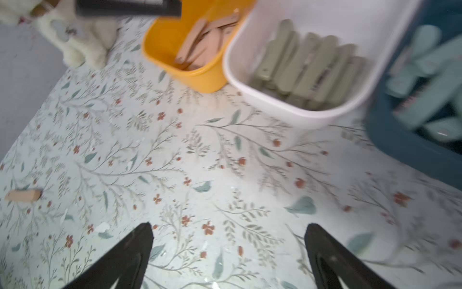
Along the hand's up/down axis, how far is the white tub at (369, 23) from the gripper's pointing line (m)?
Up 0.126 metres.
distance left right from fingers to the white tub at (369, 23) (m)?
Right 0.202 metres.
Which way is the yellow tub at (166, 34), left or right of the gripper jaws?
Left.
Along the approach vector, what's the offset from the TCP to the yellow tub at (166, 34) (m)?
0.289 metres.
how much further forward from the gripper tips to the white tub at (369, 23)
Measure in m.
0.219 metres.
What's the gripper-frame vertical offset between the gripper's line and the yellow tub at (166, 34) (m)?
Up 0.120 metres.
